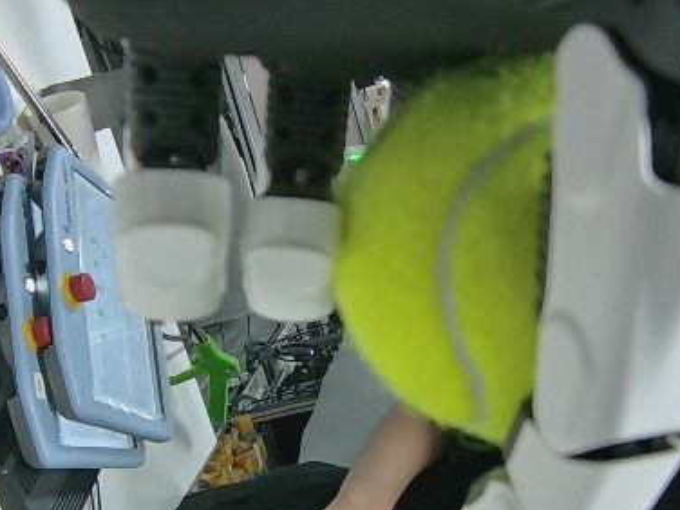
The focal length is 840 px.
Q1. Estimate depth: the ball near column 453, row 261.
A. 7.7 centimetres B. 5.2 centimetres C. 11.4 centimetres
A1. C

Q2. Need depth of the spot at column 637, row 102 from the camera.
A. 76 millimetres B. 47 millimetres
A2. A

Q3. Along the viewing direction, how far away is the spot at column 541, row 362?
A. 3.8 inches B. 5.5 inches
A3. A

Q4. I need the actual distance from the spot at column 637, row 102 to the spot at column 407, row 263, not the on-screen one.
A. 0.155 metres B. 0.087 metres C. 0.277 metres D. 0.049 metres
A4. D

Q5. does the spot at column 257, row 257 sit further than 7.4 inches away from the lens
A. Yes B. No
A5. B

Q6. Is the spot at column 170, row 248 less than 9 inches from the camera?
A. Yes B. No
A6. A

